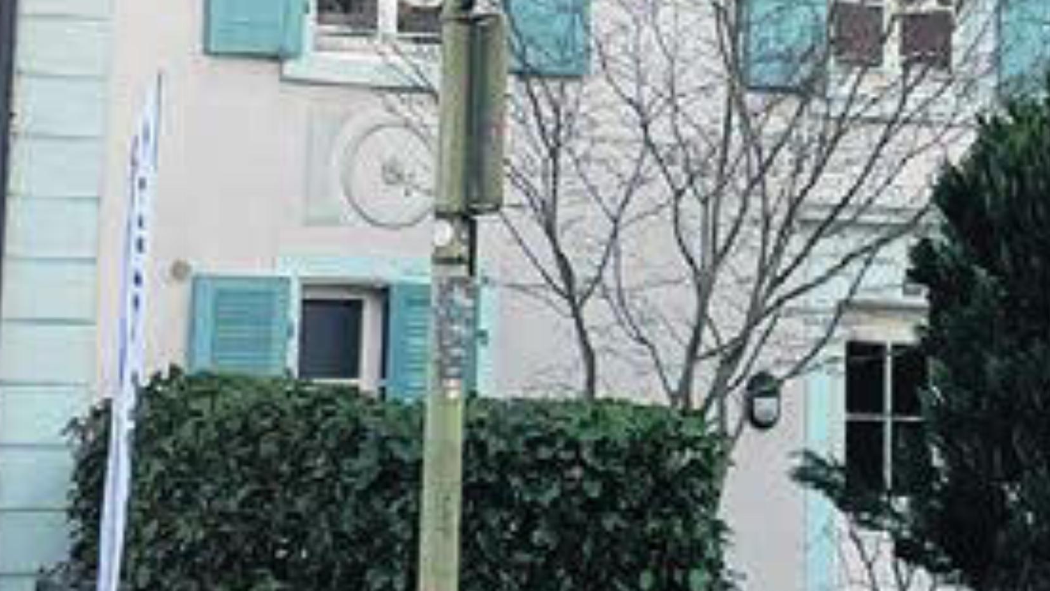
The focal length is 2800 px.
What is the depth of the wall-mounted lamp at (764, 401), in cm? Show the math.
Edge pixels: (762, 370), (762, 433)
True size: about 35.1 cm
Size in the image = 433 - 370 = 63 px
Depth = focal length * true size / size in the image = 2800 * 35.1 / 63 = 1560.0 cm
